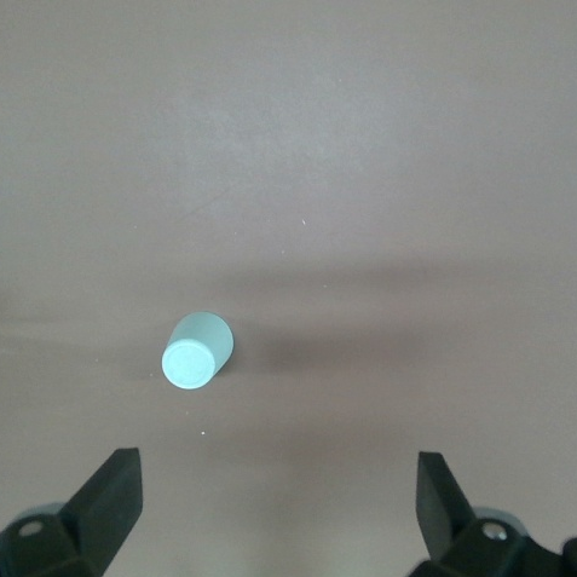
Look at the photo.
1. In gripper-forward terms, how far away is the sage green cup at (197,351) from the tips? (in cm)
31.9
2. Give the horizontal offset in the image from the fingertips to the sage green cup at (197,351). (in cm)
10.8 to the left
